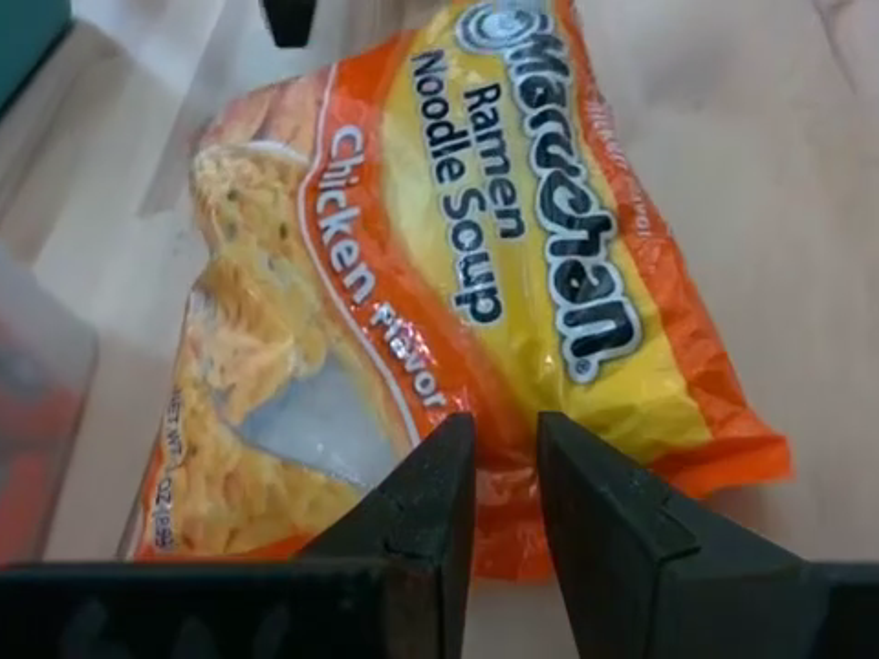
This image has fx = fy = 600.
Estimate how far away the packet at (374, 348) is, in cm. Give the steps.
True size ≈ 10.7 cm
Opposite edges: (158, 444), (662, 221)
Apparent size = √((662 - 158)² + (444 - 221)²) = 551 px
Depth = focal length · true size / apparent size = 600 · 10.7 / 551 = 11.7 cm
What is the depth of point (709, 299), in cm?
11.6
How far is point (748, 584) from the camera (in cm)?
4.3
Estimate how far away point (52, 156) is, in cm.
24.7
